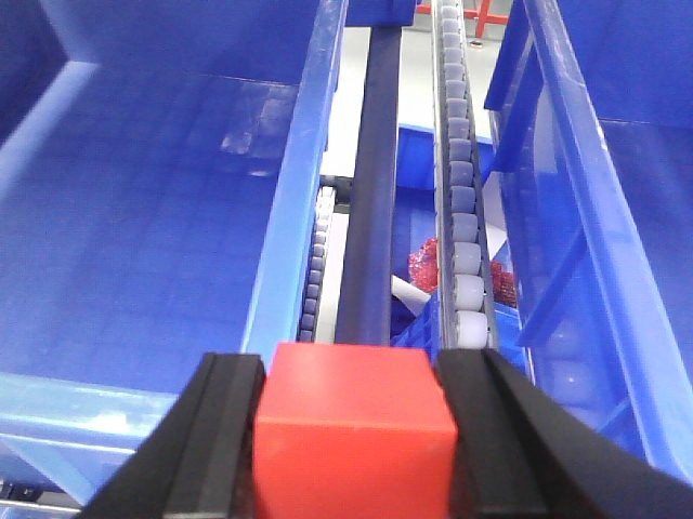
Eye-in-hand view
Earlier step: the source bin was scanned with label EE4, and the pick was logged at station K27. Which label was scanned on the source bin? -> The source bin was scanned with label EE4.
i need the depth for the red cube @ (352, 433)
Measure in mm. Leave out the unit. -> 84
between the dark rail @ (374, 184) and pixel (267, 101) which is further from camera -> pixel (267, 101)
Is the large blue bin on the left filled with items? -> No, it looks empty.
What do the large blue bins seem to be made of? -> They seem to be made of smooth plastic.
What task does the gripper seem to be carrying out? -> It seems to be moving a held item over some bins, perhaps to place it in one.
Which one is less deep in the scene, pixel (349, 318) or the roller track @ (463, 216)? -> pixel (349, 318)
